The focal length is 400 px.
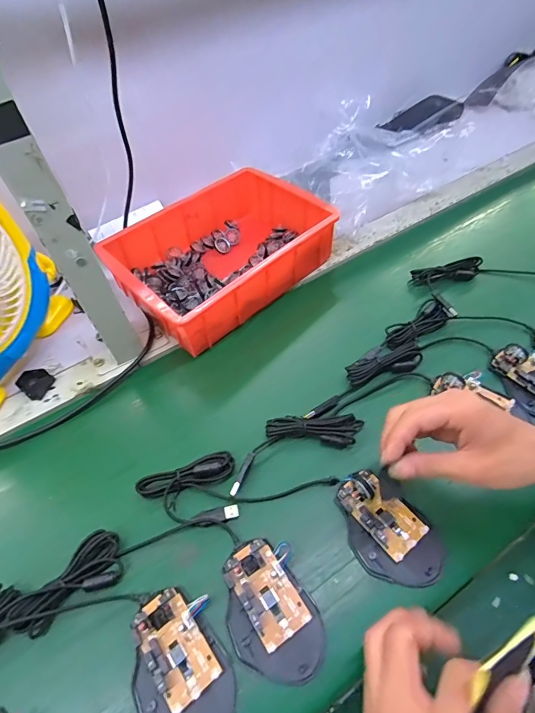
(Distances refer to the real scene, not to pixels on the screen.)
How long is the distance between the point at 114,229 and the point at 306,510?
1.793ft

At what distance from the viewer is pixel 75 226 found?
37.1 centimetres

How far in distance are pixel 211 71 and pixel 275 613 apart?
0.782 m

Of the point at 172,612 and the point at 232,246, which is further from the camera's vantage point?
the point at 232,246

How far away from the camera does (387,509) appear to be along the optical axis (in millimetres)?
379

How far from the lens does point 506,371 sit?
0.465m

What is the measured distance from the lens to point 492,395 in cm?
44.9

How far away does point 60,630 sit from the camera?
34.0 centimetres

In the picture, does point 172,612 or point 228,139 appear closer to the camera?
point 172,612

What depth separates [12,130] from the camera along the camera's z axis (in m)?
0.299

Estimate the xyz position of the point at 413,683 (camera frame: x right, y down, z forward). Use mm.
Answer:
(91, 204, 247)

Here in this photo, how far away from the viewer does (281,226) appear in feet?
2.106

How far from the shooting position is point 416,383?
1.551 ft

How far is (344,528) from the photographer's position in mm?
379

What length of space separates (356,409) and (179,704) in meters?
0.314

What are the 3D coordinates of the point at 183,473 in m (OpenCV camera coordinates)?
(-0.086, 0.121, 0.408)

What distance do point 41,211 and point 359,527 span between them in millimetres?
408

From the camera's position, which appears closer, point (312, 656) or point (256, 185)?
point (312, 656)

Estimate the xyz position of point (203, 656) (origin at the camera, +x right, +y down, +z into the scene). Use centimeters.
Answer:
(-5.2, 24.3, 32.1)

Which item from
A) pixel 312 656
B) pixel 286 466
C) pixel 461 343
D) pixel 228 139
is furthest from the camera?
pixel 228 139

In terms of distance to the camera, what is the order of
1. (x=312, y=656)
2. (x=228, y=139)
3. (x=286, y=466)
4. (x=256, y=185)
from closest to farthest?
1. (x=312, y=656)
2. (x=286, y=466)
3. (x=256, y=185)
4. (x=228, y=139)

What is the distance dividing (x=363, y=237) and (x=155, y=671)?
0.610 m

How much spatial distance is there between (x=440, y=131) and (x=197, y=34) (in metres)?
0.421
